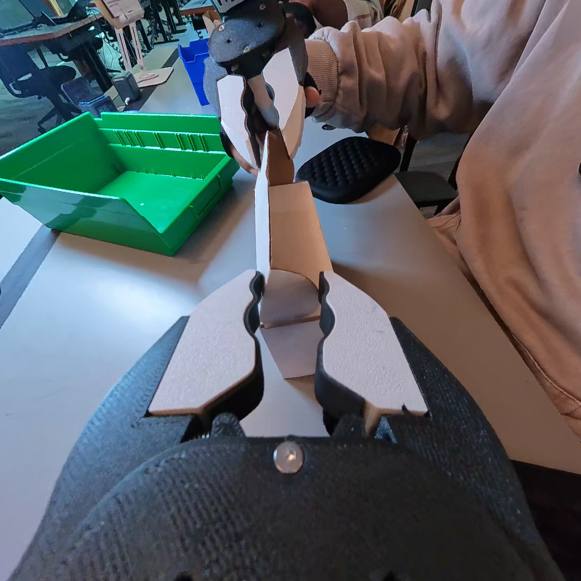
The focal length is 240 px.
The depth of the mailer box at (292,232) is 6 inches.
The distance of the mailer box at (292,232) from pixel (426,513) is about 6 inches.
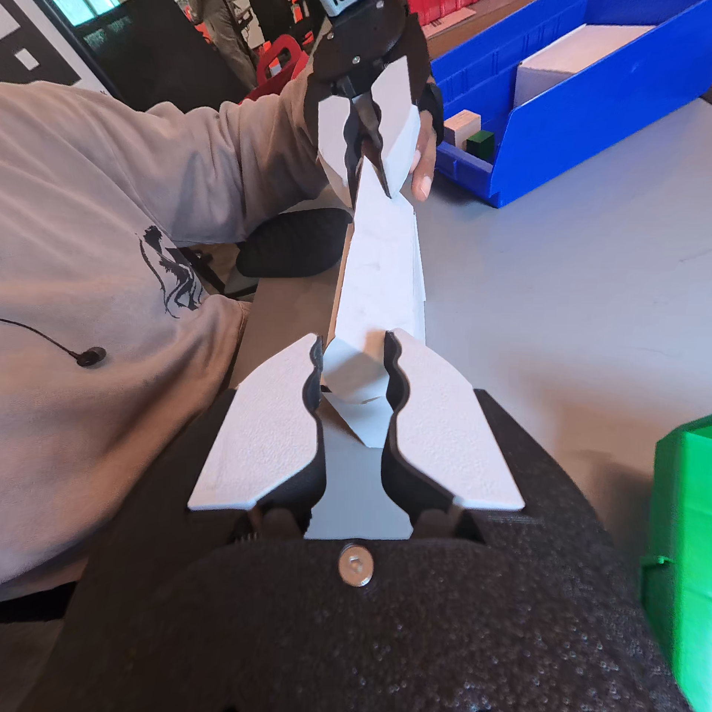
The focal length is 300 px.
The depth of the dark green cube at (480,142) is 15 inches.
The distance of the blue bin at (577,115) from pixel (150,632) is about 18 inches.
